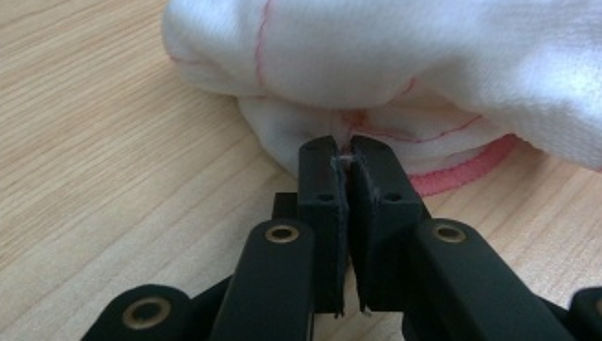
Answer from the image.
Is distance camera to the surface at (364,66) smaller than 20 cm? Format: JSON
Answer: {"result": true}
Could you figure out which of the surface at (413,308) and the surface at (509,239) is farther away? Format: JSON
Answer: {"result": "surface at (509,239)"}
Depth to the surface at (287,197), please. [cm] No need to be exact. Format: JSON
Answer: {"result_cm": 9}
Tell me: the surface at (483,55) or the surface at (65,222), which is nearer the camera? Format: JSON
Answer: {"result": "surface at (483,55)"}
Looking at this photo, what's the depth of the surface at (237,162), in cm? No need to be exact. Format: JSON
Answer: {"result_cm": 12}
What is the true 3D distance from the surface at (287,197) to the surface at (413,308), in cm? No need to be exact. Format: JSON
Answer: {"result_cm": 4}
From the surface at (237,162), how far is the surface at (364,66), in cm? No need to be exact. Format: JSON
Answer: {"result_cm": 5}
